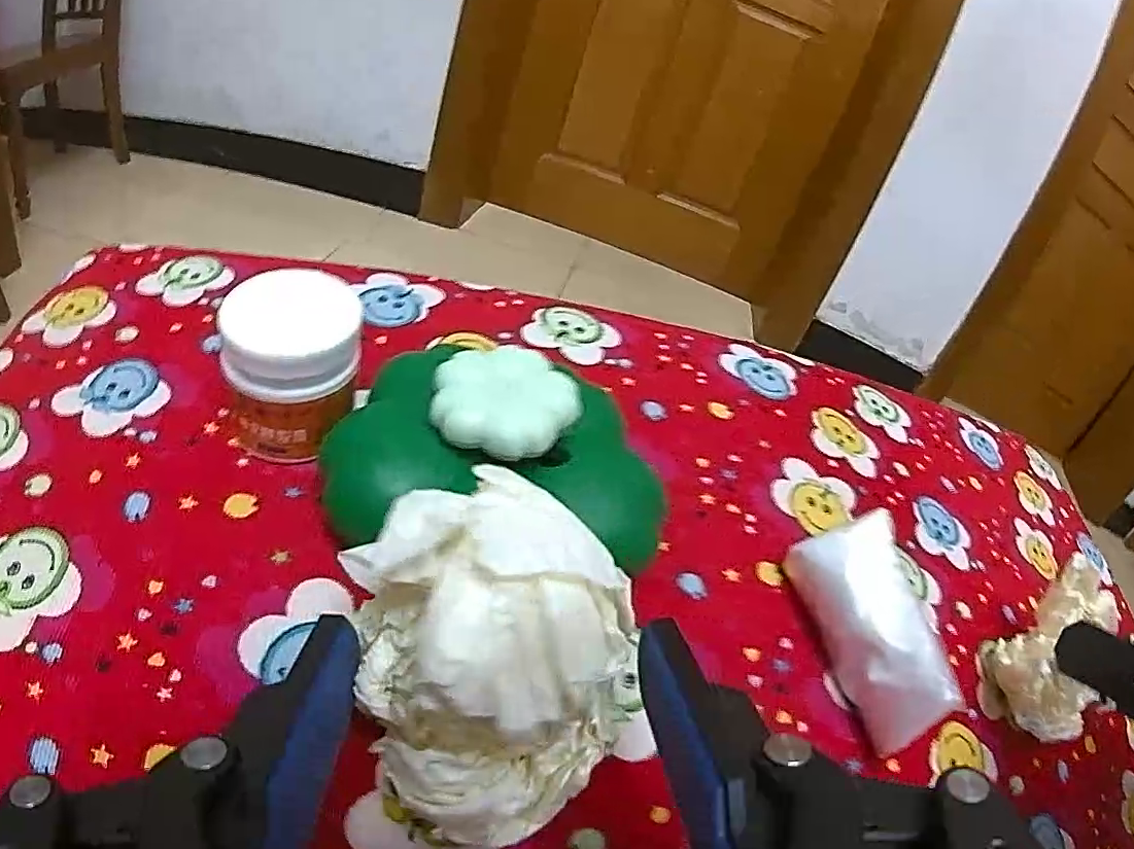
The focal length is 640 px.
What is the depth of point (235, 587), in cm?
14.5
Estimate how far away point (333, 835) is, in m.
0.111
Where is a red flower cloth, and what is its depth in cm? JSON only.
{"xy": [77, 584], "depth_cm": 13.1}
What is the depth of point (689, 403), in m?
0.233
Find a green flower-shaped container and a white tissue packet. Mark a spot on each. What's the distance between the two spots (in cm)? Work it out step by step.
Green flower-shaped container: at (380, 453), depth ≈ 15.4 cm
White tissue packet: at (889, 667), depth ≈ 14.2 cm
Gap in the image plane ≈ 14.5 cm
Depth gap = 15.4 − 14.2 = 1.2 cm
Distance = √(gap in the image plane² + depth gap²) = √(14.5² + 1.2²) = 14.5 cm
